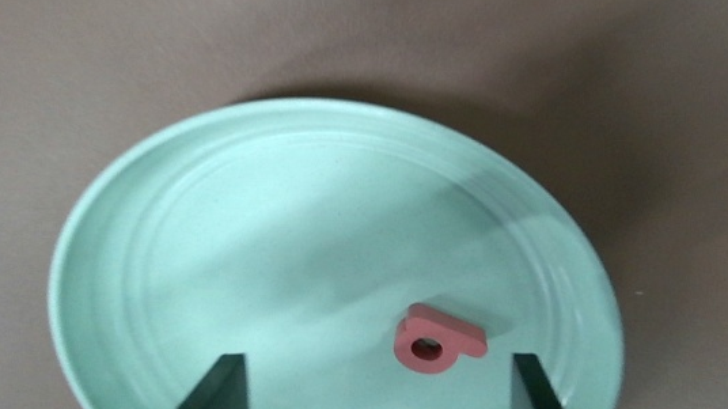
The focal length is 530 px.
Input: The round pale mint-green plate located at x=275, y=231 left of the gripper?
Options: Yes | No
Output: Yes
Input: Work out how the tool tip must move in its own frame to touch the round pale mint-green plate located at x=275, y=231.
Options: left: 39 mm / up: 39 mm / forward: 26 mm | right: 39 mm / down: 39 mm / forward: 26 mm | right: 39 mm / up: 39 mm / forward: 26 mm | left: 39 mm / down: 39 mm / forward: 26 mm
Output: left: 39 mm / up: 39 mm / forward: 26 mm
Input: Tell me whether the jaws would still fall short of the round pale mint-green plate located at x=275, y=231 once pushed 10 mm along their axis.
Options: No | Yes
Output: Yes
